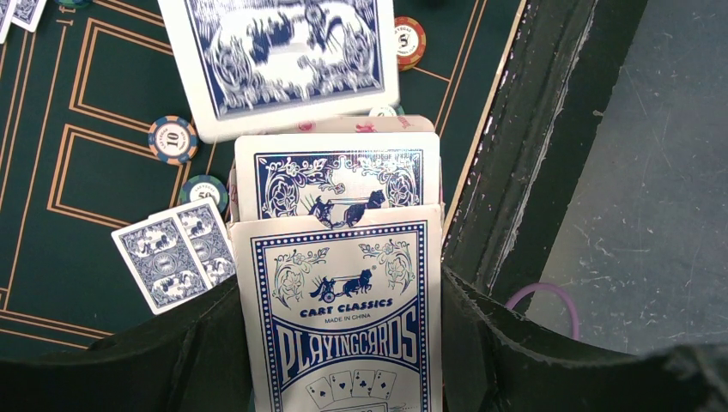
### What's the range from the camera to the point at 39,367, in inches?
About 1.6in.

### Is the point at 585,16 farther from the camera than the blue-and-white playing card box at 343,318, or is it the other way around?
The point at 585,16.

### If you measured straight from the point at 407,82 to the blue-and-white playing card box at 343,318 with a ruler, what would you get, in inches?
About 11.0in.

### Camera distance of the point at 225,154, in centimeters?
About 33.6cm.

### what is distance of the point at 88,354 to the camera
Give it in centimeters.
About 6.4cm.

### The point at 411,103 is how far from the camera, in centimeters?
About 34.8cm.

